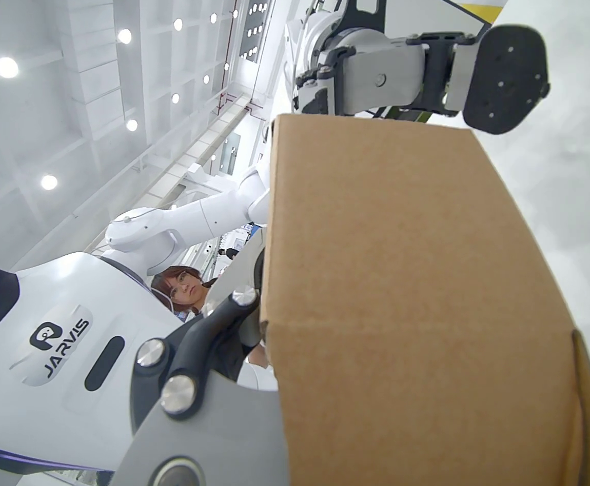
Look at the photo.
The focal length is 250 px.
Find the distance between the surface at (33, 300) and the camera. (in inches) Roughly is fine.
12 inches, roughly.
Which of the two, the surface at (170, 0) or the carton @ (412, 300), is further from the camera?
The surface at (170, 0) lies farther out.
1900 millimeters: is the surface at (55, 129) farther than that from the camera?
Yes
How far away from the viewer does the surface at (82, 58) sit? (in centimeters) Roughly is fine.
Looks like 297 centimeters.
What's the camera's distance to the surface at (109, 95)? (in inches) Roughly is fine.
It's 143 inches away.
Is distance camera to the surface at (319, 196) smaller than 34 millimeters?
No
